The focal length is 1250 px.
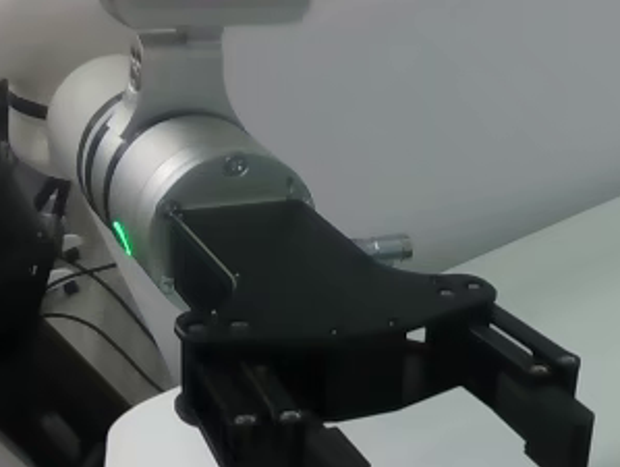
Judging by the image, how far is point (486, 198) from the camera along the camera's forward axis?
2.814 ft

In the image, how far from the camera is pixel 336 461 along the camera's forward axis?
274 mm

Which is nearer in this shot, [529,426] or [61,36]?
[529,426]

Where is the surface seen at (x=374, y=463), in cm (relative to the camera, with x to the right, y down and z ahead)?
(3.2, 11.7, 63.5)

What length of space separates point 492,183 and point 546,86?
75 millimetres

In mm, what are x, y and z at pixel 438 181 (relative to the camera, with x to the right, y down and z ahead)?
(87, -36, 851)

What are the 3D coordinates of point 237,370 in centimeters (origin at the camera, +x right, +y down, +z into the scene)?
(-1.8, 3.3, 30.9)

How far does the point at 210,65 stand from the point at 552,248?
0.427m

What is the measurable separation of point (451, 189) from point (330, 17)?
14.2cm

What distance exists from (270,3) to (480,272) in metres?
0.448

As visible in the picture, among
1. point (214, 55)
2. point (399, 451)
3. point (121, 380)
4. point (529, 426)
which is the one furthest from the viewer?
point (121, 380)

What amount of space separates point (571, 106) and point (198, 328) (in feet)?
1.889

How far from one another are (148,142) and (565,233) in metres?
0.456

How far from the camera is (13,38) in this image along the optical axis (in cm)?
49.4

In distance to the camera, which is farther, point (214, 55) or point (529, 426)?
point (214, 55)

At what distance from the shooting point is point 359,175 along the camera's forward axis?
84.5 centimetres

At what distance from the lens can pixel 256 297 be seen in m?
0.332

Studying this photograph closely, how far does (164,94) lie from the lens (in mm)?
427

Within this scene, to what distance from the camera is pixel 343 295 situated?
1.096ft

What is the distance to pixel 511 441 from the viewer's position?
0.596 m

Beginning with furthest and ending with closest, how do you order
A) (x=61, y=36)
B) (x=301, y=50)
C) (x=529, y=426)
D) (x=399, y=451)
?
(x=301, y=50) → (x=399, y=451) → (x=61, y=36) → (x=529, y=426)

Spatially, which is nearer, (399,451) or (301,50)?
(399,451)

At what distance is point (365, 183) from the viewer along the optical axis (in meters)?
0.848
